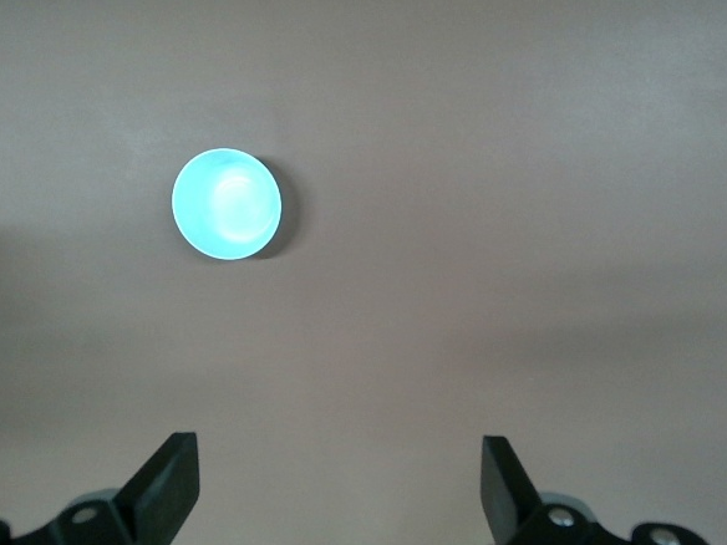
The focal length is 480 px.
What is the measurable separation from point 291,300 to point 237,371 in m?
0.12

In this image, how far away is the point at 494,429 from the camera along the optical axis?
59.9 cm

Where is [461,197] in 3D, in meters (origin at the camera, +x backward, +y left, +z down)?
(-0.551, -0.112, -0.087)

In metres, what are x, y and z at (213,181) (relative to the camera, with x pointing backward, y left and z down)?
(-0.552, 0.170, -0.104)

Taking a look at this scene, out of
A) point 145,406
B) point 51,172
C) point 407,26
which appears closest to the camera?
point 407,26

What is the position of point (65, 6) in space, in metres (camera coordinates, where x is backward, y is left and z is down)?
(-0.536, 0.329, -0.294)

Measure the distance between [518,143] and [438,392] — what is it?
31.0cm

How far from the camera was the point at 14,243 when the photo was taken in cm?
58.8

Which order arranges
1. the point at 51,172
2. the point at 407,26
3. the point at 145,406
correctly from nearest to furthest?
the point at 407,26, the point at 51,172, the point at 145,406

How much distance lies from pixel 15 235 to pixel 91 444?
0.919ft

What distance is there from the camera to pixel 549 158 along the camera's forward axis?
538 millimetres

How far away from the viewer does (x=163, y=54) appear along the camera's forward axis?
0.54m

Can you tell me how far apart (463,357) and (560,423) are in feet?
0.49

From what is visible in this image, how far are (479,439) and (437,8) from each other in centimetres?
51.0

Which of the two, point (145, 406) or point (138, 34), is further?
point (145, 406)

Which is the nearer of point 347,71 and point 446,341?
point 347,71

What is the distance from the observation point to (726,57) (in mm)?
509

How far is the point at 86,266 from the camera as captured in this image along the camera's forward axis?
1.931ft

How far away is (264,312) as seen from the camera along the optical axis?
58.8cm

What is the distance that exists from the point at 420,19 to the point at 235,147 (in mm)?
249

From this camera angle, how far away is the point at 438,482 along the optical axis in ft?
2.02

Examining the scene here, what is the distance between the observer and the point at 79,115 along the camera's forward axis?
0.56m

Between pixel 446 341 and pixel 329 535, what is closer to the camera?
pixel 446 341
